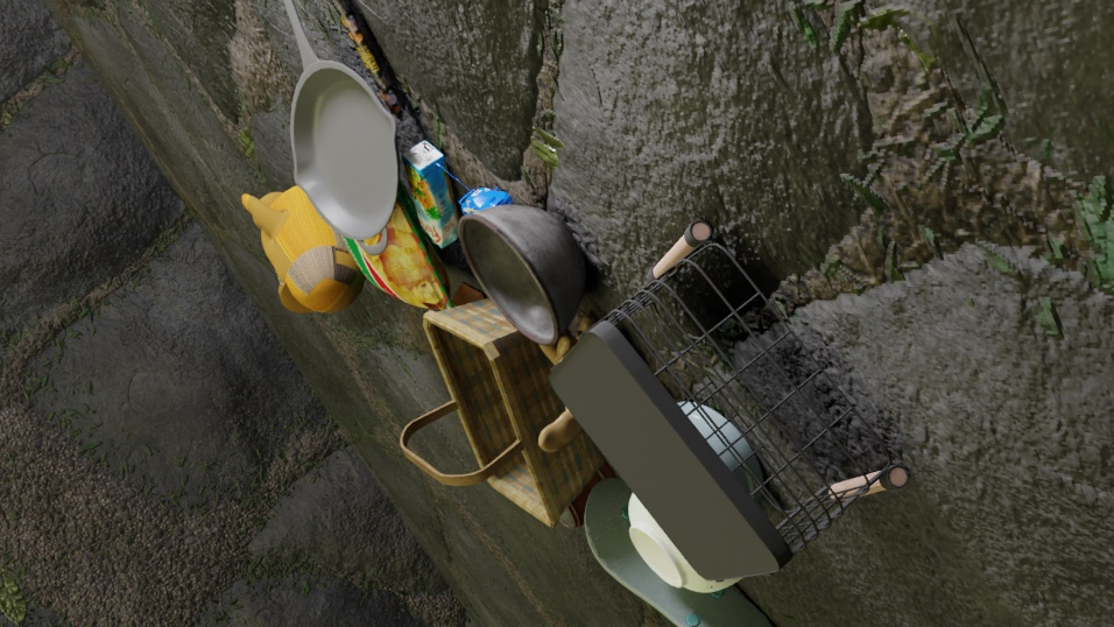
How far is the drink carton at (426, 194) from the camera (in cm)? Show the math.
Endpoints: (417, 143), (445, 248)
Real size ~ 11.8 cm
Apparent size = sqrt((445 - 417)**2 + (248 - 143)**2) = 109 px
Focal length ~ 1070 px
Distance = focal length * real size / apparent size = 1070 * 11.8 / 109 = 115.8 cm
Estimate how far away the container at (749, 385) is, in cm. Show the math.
Endpoints: (622, 302), (811, 542)
Real size ~ 22.8 cm
Apparent size = sqrt((811 - 622)**2 + (542 - 302)**2) = 305 px
Distance = focal length * real size / apparent size = 1070 * 22.8 / 305 = 80.0 cm
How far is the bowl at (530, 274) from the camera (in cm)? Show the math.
Endpoints: (532, 206), (533, 341)
Real size ~ 12.7 cm
Apparent size = sqrt((533 - 532)**2 + (341 - 206)**2) = 135 px
Distance = focal length * real size / apparent size = 1070 * 12.7 / 135 = 100.7 cm
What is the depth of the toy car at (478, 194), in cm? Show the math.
Endpoints: (445, 176), (513, 202)
Real size ~ 7.2 cm
Apparent size = sqrt((513 - 445)**2 + (202 - 176)**2) = 73 px
Distance = focal length * real size / apparent size = 1070 * 7.2 / 73 = 105.5 cm
